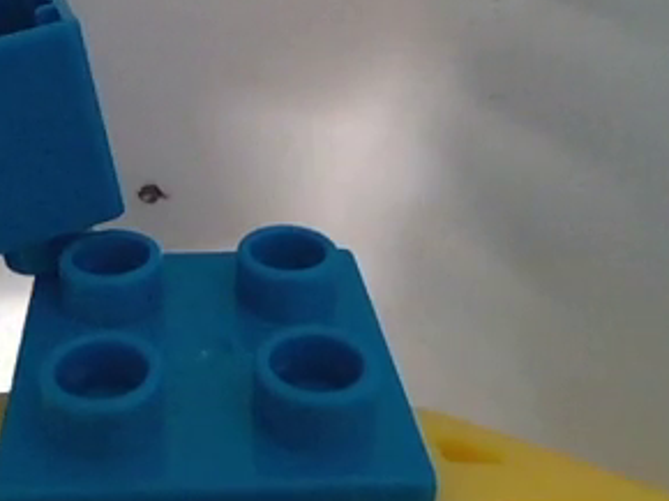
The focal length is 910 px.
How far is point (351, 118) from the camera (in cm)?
12.1
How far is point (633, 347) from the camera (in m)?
0.091
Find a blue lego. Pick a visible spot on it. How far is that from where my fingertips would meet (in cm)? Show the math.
Where the fingertips would meet: at (211, 450), depth ≈ 9.4 cm
Blue lego: at (211, 439), depth ≈ 6.7 cm
Ahead = object depth − fingertip depth = 6.7 − 9.4 = -2.7 cm
Right of the fingertips ≈ 0.0 cm
Down from the fingertips ≈ -1.1 cm
Distance = √(ahead² + right² + down²) = √((-2.7)² + 0.0² + (-1.1)²) = 2.9 cm
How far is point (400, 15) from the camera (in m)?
0.118
